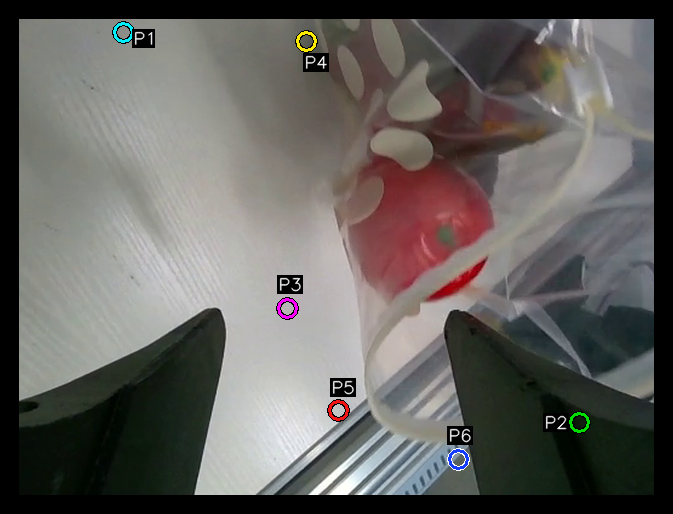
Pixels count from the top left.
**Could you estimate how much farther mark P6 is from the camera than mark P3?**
About 0.190 m.

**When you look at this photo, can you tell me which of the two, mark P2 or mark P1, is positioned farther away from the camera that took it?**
Mark P1 is the farther one.

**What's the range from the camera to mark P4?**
Somewhere near 0.306 m.

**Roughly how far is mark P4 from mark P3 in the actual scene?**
About 0.184 m, straight-line.

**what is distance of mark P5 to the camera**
I'd estimate 0.409 m.

